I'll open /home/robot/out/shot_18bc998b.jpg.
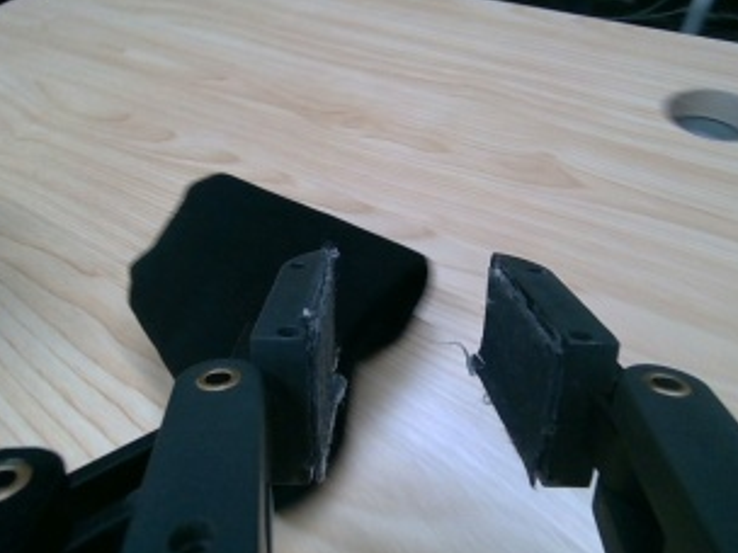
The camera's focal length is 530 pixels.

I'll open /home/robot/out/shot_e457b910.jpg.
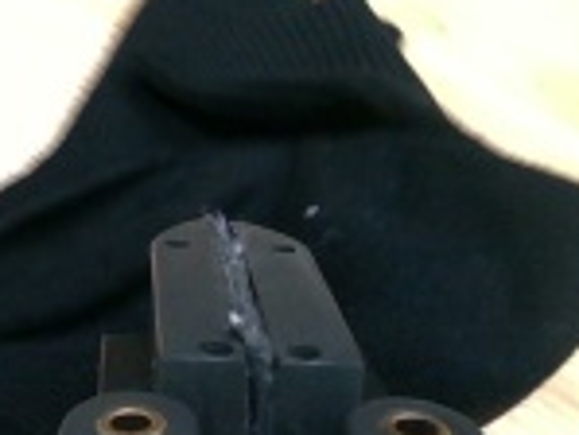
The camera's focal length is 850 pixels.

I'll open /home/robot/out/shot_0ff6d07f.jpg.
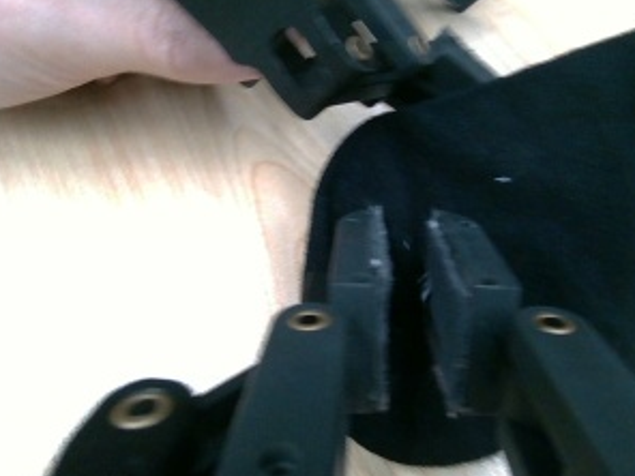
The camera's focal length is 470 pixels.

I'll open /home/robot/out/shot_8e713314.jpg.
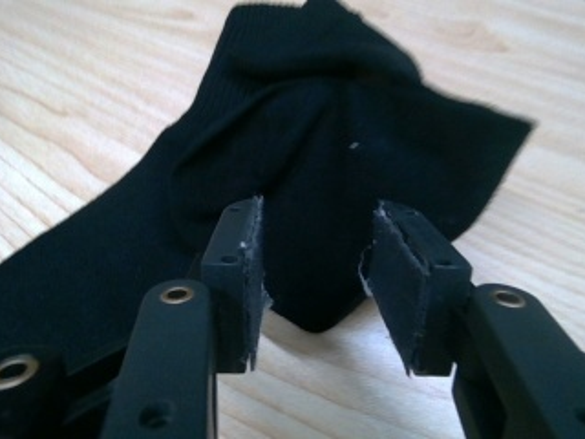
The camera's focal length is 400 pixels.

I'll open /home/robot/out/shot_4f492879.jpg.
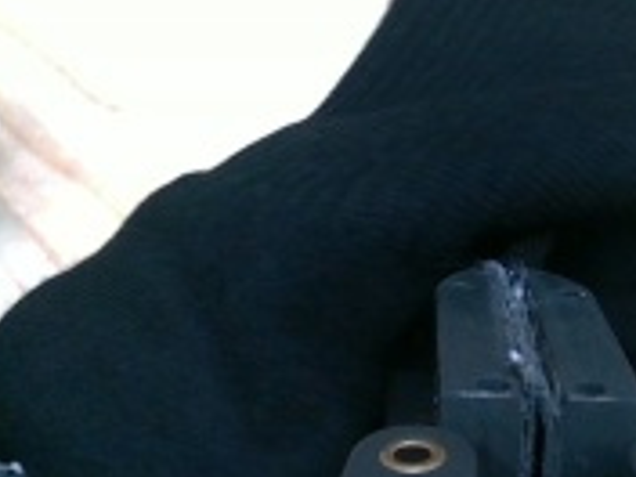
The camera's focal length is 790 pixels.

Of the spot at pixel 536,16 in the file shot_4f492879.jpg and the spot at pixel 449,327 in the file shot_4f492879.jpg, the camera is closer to the spot at pixel 449,327 in the file shot_4f492879.jpg.
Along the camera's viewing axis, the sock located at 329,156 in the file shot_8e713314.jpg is 0.154 m out.
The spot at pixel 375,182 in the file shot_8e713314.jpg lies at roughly 0.145 m from the camera.
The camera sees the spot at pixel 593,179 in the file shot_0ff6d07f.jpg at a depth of 0.113 m.
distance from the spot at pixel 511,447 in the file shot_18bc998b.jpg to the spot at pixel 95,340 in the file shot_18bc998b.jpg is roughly 0.164 m
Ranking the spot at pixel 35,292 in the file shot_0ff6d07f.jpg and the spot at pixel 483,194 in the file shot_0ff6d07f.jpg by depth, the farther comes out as the spot at pixel 35,292 in the file shot_0ff6d07f.jpg.
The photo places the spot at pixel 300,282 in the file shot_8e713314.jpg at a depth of 0.123 m.
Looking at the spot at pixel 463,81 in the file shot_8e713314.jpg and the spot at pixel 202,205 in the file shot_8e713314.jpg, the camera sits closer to the spot at pixel 202,205 in the file shot_8e713314.jpg.
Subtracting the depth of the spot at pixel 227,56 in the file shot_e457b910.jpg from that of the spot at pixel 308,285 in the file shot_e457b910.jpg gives -0.136 m.
